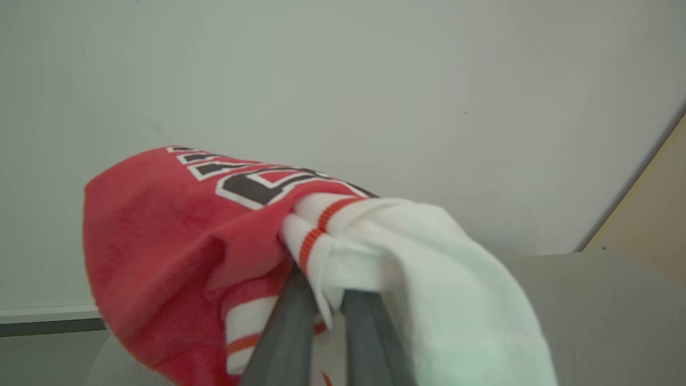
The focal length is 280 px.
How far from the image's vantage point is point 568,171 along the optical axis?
61.1 cm

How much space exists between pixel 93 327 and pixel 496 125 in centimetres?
83.7

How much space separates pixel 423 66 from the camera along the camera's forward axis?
43.6 cm

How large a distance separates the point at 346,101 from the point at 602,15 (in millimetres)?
452

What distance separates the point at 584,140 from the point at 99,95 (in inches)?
32.93

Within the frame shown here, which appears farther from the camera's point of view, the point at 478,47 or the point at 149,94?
the point at 478,47

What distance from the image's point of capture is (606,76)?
520mm

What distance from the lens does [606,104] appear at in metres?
0.547

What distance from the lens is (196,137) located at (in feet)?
1.292

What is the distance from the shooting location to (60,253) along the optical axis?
15.96 inches

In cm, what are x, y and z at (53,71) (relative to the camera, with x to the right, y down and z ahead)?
(-34.2, -14.5, 31.2)

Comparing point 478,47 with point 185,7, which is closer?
point 185,7

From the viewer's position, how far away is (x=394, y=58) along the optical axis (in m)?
0.419

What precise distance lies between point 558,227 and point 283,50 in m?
0.750

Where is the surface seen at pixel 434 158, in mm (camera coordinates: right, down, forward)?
(168, -63, 521)

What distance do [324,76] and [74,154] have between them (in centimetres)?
35.5

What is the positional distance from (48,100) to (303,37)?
326 millimetres

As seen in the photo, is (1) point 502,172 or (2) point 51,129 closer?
(2) point 51,129

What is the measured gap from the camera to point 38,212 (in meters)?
0.371

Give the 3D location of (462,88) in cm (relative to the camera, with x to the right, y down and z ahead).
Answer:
(19.4, -16.9, 46.9)

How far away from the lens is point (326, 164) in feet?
1.550
